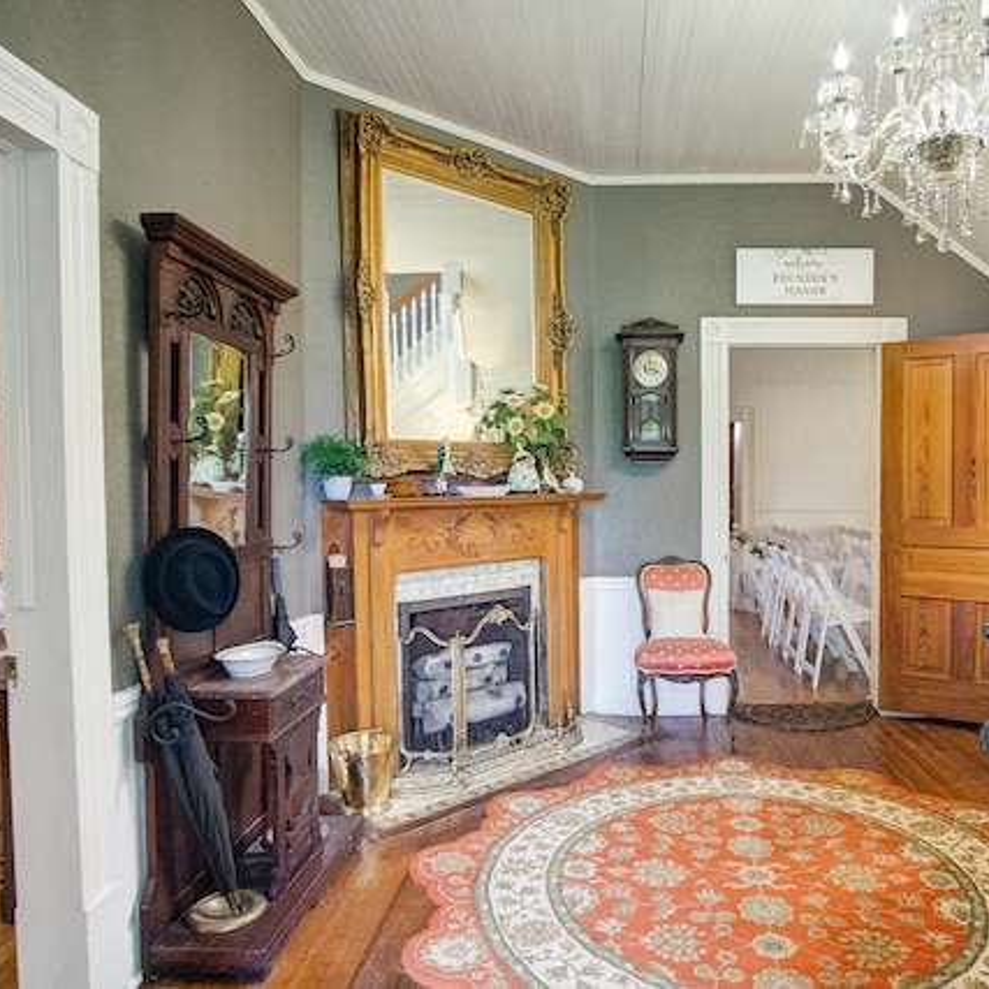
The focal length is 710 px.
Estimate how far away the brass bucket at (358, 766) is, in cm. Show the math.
Edges: (363, 729), (363, 814)
Real size ≈ 34.6 cm
Size in the image = 814 - 729 = 85 px
Depth = focal length × real size / size in the image = 710 × 34.6 / 85 = 289.0 cm
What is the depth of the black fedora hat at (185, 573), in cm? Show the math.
Edges: (191, 526), (191, 633)
Real size ≈ 30.4 cm
Size in the image = 633 - 526 = 107 px
Depth = focal length × real size / size in the image = 710 × 30.4 / 107 = 201.7 cm
